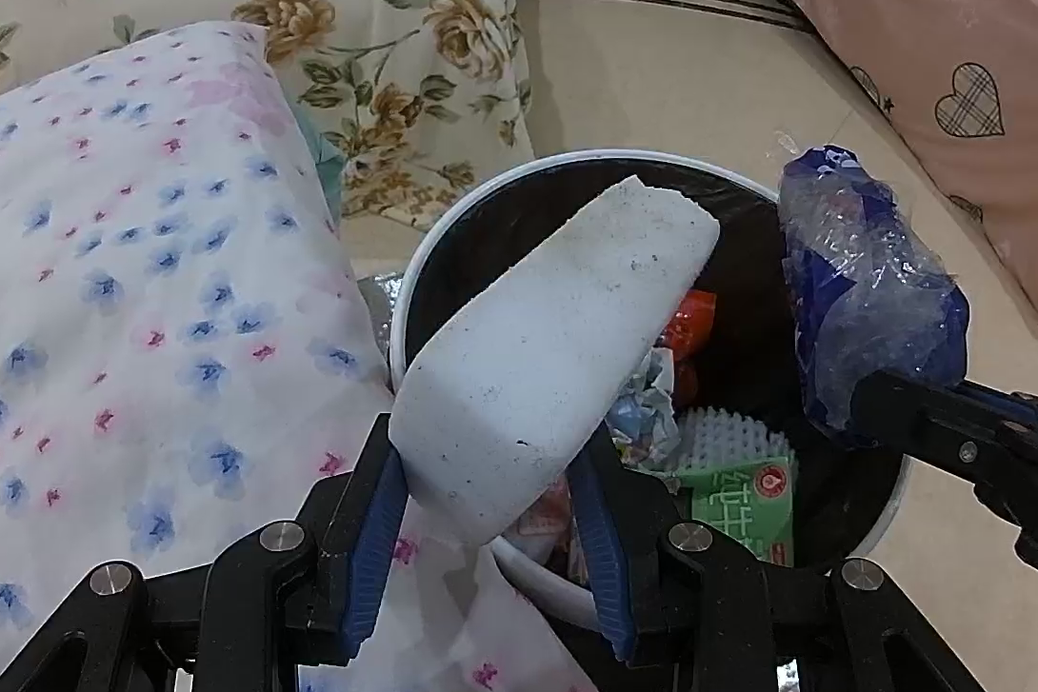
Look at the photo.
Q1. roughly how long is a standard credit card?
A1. about 8.6 cm

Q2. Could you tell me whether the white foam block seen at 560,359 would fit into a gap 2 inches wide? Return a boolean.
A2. true

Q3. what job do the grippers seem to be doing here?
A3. throwing rubbish away

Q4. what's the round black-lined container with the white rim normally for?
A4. holding trash

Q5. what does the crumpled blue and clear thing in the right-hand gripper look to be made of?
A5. thin plastic film

